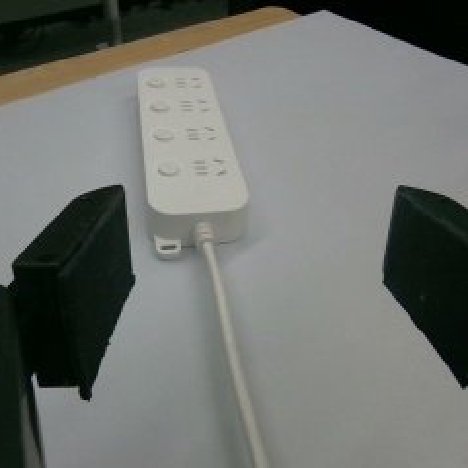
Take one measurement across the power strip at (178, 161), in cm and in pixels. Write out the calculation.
Actual span ≈ 6.7 cm
Edges: (144, 164), (235, 158)
Span in the image = √((235 - 144)² + (164 - 158)²) = 91 px
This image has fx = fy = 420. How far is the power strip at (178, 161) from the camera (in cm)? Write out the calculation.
Depth = focal length × actual span / span in the image = 420 × 6.7 / 91 = 30.9 cm
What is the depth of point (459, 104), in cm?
46.7
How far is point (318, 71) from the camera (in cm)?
50.1
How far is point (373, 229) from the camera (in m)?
0.318
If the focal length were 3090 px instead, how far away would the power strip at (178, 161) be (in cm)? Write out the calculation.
Depth = focal length × actual span / span in the image = 3090 × 6.7 / 91 = 227.5 cm
